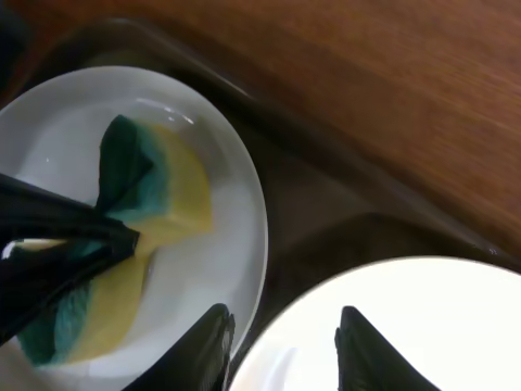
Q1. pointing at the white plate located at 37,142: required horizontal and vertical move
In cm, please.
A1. 15.1 centimetres left and 1.1 centimetres up

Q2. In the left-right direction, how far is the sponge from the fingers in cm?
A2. 6.0 centimetres left

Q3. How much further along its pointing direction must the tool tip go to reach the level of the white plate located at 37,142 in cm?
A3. 13.6 centimetres

